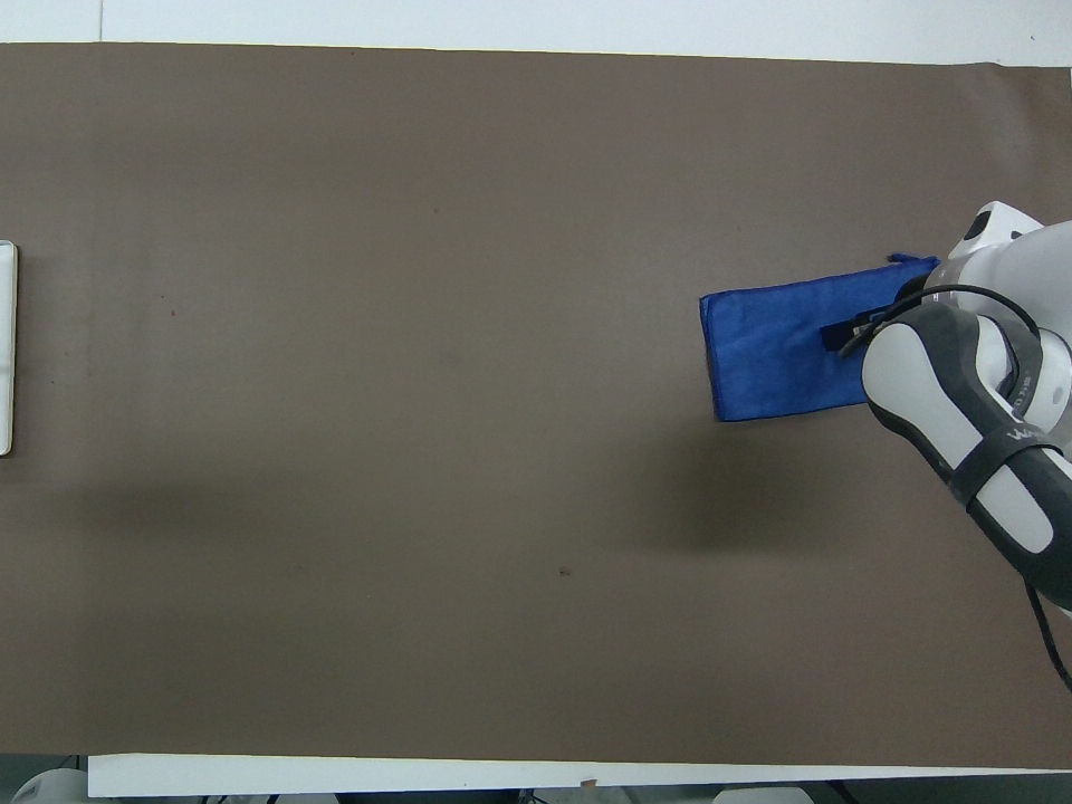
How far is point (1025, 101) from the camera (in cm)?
88.0
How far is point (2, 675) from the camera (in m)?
0.816
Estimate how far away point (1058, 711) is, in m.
0.822
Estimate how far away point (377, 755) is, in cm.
81.7
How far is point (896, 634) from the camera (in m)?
0.836
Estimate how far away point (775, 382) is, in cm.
84.9
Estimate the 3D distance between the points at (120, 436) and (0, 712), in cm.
31.8
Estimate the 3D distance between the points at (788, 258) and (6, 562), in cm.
93.7
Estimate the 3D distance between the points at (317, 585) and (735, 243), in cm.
61.1
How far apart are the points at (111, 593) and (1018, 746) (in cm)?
99.4
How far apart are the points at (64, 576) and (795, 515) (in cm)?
80.5
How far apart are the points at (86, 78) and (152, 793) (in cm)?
80.2
